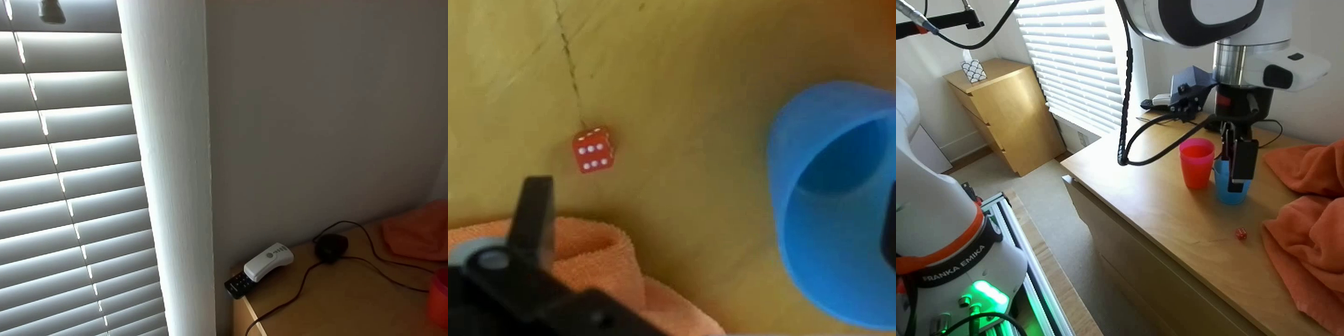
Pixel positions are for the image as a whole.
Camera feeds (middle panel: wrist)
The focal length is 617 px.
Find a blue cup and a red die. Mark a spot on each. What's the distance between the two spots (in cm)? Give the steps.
Blue cup: at (847, 213), depth: about 26.7 cm
Red die: at (593, 151), depth: about 26.7 cm
Offset across the image: about 11.3 cm
Depth offset = 26.7 - 26.7 = 0.0 cm
Straight-line distance = sqrt(offset across the image^2 + depth offset^2) = sqrt(11.3^2 + 0.0^2) = 11.3 cm
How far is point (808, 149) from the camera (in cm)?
19.5
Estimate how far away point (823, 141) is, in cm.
18.9
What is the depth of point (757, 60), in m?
0.266
